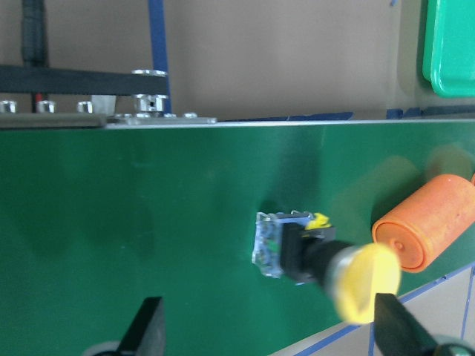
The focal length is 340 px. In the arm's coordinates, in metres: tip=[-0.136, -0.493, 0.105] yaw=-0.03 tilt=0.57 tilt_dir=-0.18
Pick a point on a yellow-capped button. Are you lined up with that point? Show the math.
Yellow-capped button: at (369, 272)
Spot straight below the gripper: (224, 270)
Offset right in the picture ≈ 0.057 m
Offset up in the picture ≈ 0.005 m
Picture right, in the arm's axes = (cos(yaw), sin(yaw)) = (cos(-0.03), sin(-0.03)) = (1.000, -0.030)
Picture up, in the arm's axes = (-sin(yaw), cos(yaw)) = (0.030, 1.000)
Move = offset right * picture right + offset up * picture up = 0.057 * (1.000, -0.030) + 0.005 * (0.030, 1.000) = (0.057, 0.003) m
New position = tip + move = (-0.136, -0.493) + (0.057, 0.003) = (-0.079, -0.490) m
Distance to move = sqrt(0.057^2 + 0.003^2) = 0.057 m
Lined up (within 0.02 m)? 0.057 >= 0.02, so no
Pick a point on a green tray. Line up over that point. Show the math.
Green tray: at (449, 46)
Spot straight below the gripper: (224, 270)
Offset right in the picture ≈ 0.336 m
Offset up in the picture ≈ 0.156 m
Picture right, in the arm's axes = (cos(yaw), sin(yaw)) = (cos(-0.03), sin(-0.03)) = (1.000, -0.030)
Picture up, in the arm's axes = (-sin(yaw), cos(yaw)) = (0.030, 1.000)
Move = offset right * picture right + offset up * picture up = 0.336 * (1.000, -0.030) + 0.156 * (0.030, 1.000) = (0.341, 0.146) m
New position = tip + move = (-0.136, -0.493) + (0.341, 0.146) = (0.205, -0.347) m
Distance to move = sqrt(0.341^2 + 0.146^2) = 0.371 m
Already lined up (within 0.02 m)? 0.371 >= 0.02, so no
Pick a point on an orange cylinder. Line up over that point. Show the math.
Orange cylinder: at (427, 222)
Spot straight below the gripper: (224, 270)
Offset right in the picture ≈ 0.157 m
Offset up in the picture ≈ 0.006 m
Picture right, in the arm's axes = (cos(yaw), sin(yaw)) = (cos(-0.03), sin(-0.03)) = (1.000, -0.030)
Picture up, in the arm's axes = (-sin(yaw), cos(yaw)) = (0.030, 1.000)
Move = offset right * picture right + offset up * picture up = 0.157 * (1.000, -0.030) + 0.006 * (0.030, 1.000) = (0.157, 0.001) m
New position = tip + move = (-0.136, -0.493) + (0.157, 0.001) = (0.021, -0.492) m
Distance to move = sqrt(0.157^2 + 0.001^2) = 0.157 m
Already lined up (within 0.02 m)? 0.157 >= 0.02, so no
